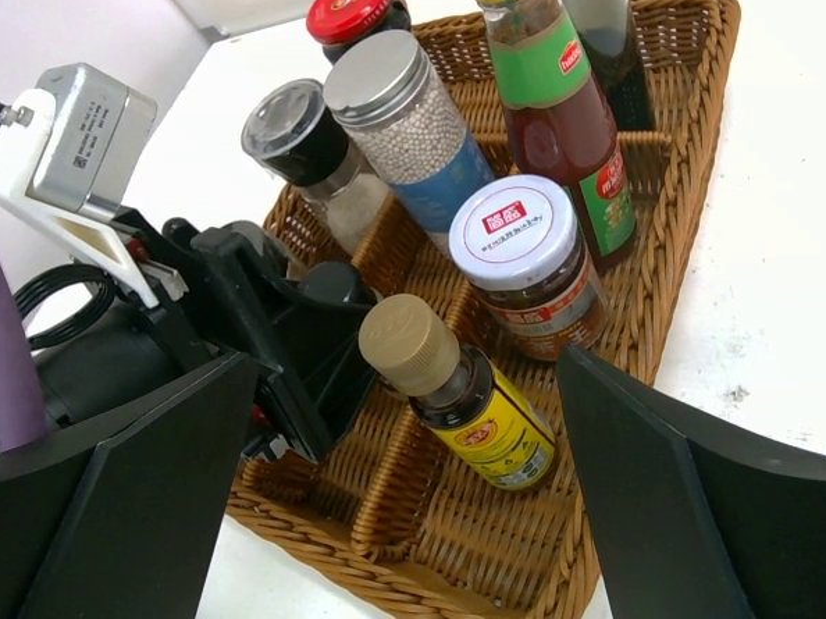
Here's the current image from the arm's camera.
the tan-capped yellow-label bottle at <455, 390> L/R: Right
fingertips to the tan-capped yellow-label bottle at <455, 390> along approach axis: 0.020 m
